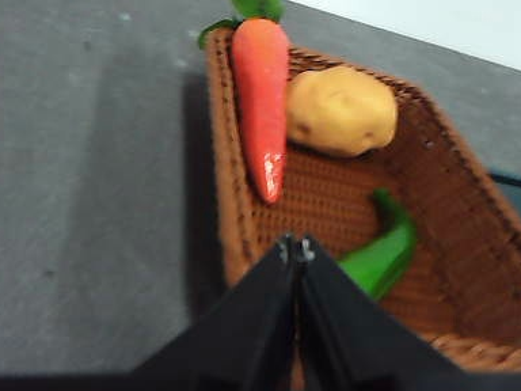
### Suppose the robot is aiming for the carrot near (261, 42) but is positioned above the pepper near (377, 265) by mistake. To fix this, should it move right or left?
left

### Measuring in pixels up from the bottom edge of the photo, is the carrot at a greater height than the pepper near (377, 265)?
yes

### If you swept your eyes up from the bottom edge of the picture, which of the rounded yellow-brown potato or the carrot would you come to first?
the rounded yellow-brown potato

### If this photo were rotated 90 degrees counterclockwise, would the pepper near (377, 265) be above or below the carrot?
above

